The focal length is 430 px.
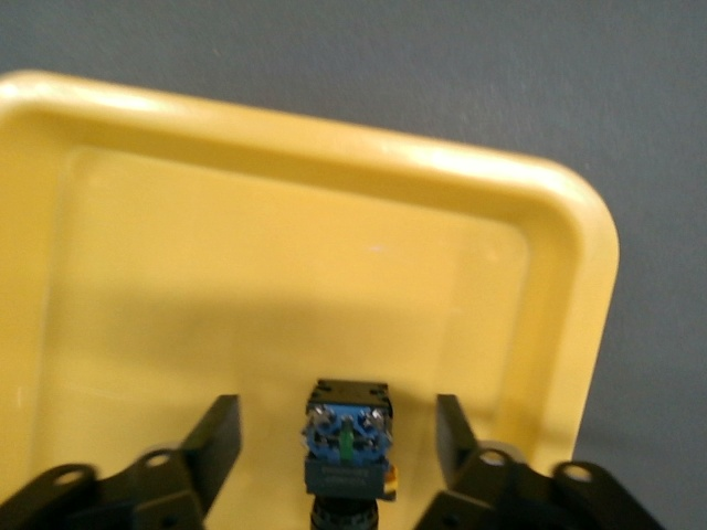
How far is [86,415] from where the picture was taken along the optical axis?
20.4 centimetres

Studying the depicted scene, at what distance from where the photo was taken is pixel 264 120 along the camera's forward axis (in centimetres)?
16.6

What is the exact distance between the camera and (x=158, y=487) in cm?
9.9

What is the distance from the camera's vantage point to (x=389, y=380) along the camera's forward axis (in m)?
0.194

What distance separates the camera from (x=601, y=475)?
0.327 ft

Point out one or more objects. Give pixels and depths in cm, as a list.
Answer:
- black-and-blue button [348, 447]: 16.3 cm

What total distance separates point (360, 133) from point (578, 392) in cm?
13.0

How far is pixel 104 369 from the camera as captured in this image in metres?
0.201

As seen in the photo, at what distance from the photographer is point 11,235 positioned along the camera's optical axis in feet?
0.596

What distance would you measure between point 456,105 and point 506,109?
21 millimetres

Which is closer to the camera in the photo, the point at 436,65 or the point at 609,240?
the point at 609,240

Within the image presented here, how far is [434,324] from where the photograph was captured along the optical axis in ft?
0.626

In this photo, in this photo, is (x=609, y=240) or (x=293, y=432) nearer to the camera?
(x=609, y=240)

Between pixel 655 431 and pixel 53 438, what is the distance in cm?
28.2

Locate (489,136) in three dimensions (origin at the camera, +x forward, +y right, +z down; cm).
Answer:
(18.4, 5.7, -5.6)

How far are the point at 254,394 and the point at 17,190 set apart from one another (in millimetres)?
135

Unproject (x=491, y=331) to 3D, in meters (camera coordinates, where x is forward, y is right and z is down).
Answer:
(0.189, 0.060, 0.029)
